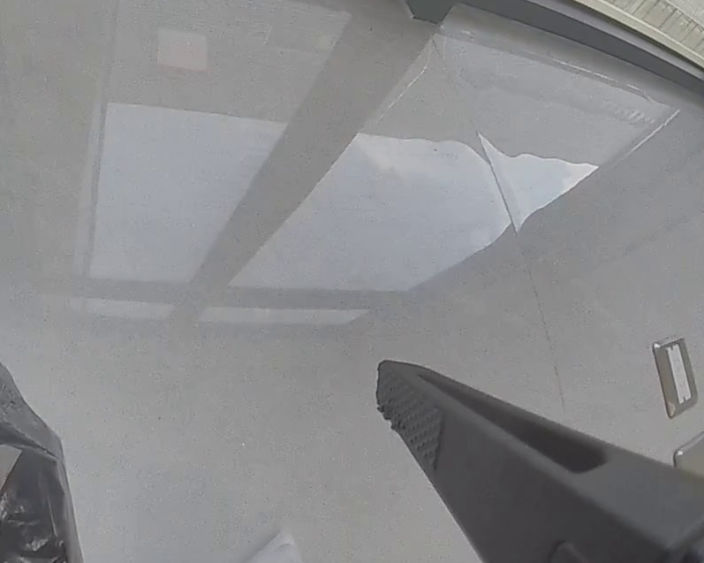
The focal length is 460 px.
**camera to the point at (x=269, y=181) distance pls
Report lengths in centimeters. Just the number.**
48.9

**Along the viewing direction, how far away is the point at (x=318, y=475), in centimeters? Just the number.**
41.2

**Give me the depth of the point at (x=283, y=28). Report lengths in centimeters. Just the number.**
60.0

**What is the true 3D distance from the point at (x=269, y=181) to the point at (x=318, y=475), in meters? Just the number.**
0.293

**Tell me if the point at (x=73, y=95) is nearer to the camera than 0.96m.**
Yes

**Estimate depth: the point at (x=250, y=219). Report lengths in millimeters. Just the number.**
461

